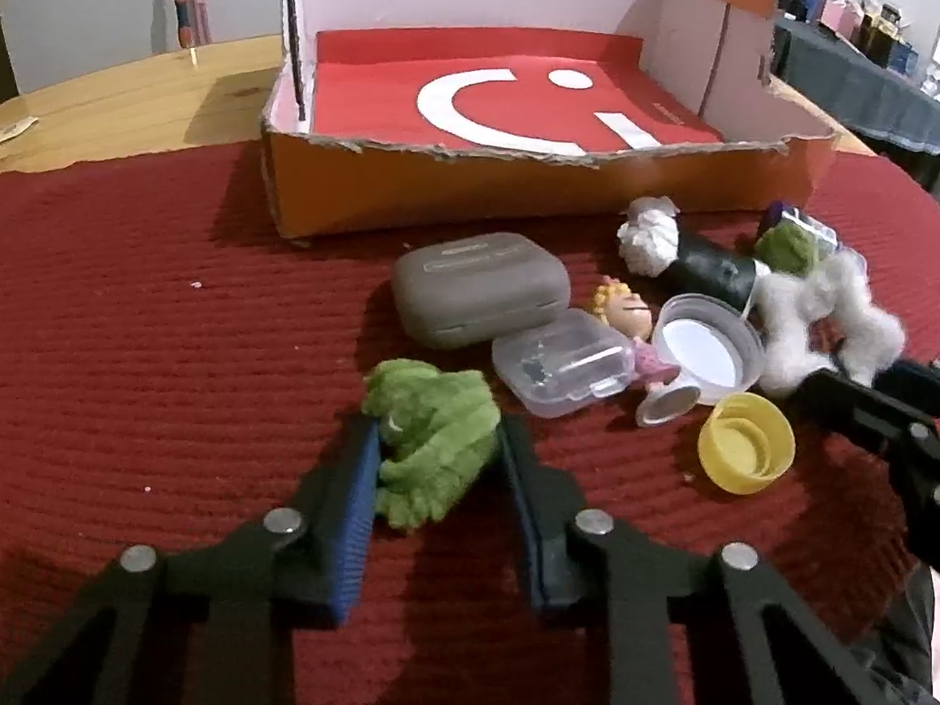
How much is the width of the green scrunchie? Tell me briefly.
The green scrunchie is approximately 2.7 cm in width.
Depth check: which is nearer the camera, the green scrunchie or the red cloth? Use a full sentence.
Of the green scrunchie and the red cloth, the camera is closer to the green scrunchie.
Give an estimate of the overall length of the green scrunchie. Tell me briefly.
Along its longest axis, the green scrunchie measures 3.8 cm.
